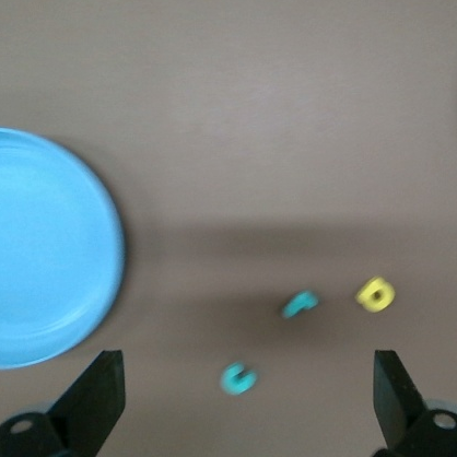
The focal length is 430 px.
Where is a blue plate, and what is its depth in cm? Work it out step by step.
Position in the image: (10, 248)
Edges: (24, 131), (24, 365)
Apparent span = 365 - 131 = 234 px
Actual span ≈ 19.4 cm
Distance from the camera = focal length * actual span / apparent span = 430 * 19.4 / 234 = 35.6 cm
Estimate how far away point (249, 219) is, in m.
0.37
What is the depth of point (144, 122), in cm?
36.0
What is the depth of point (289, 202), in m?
0.37
